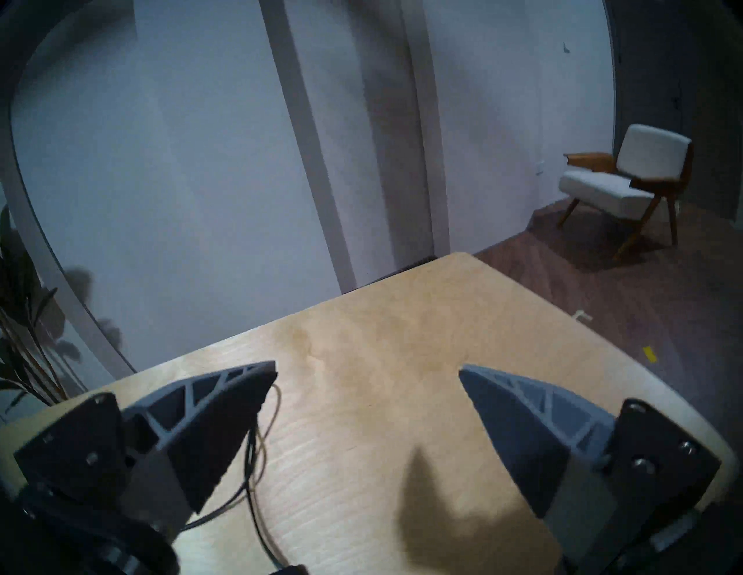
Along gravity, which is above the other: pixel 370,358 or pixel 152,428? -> Pixel 152,428.
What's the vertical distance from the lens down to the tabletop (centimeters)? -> 27.7 cm.
